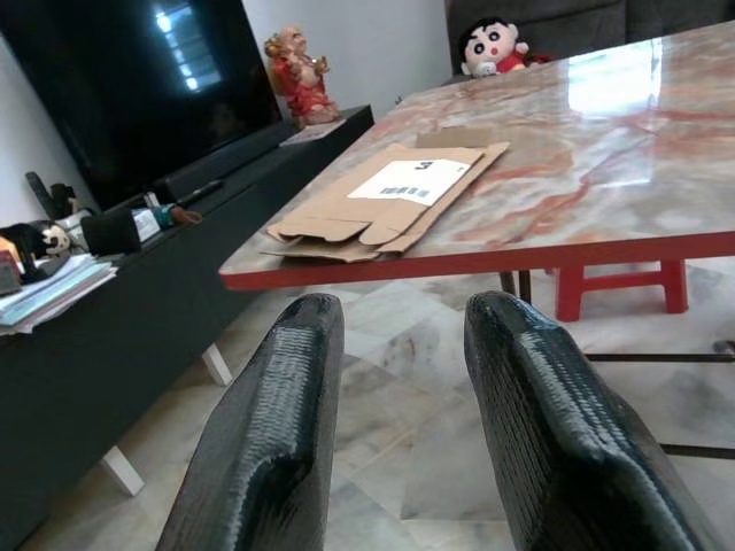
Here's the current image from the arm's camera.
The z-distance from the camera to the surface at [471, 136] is 57.1cm.
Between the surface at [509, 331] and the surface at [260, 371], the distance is 3.9cm.
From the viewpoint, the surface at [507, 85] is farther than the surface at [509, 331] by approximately 80.8cm.
